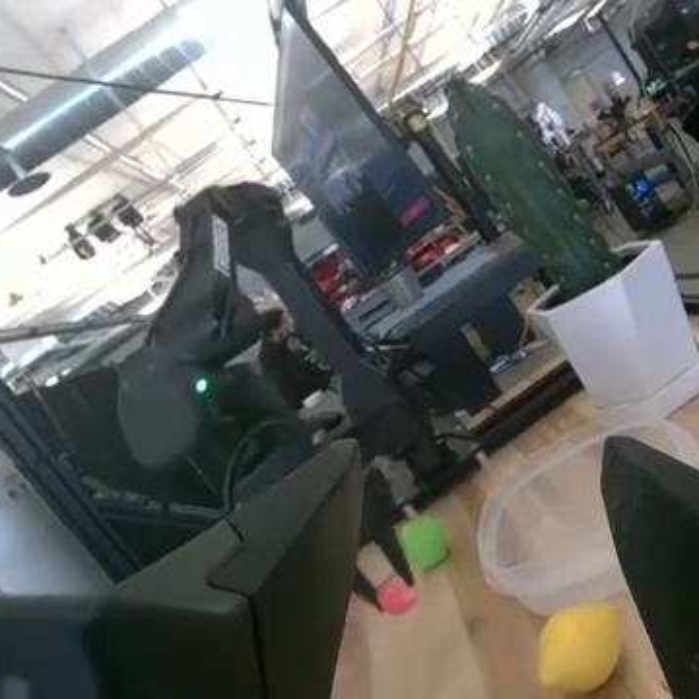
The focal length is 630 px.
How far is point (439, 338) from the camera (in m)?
1.192
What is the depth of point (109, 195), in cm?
478.4
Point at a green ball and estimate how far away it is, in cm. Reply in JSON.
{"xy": [424, 536], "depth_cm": 62.5}
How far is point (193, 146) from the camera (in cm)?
483.5
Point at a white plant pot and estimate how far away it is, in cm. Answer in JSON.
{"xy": [622, 331], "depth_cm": 56.6}
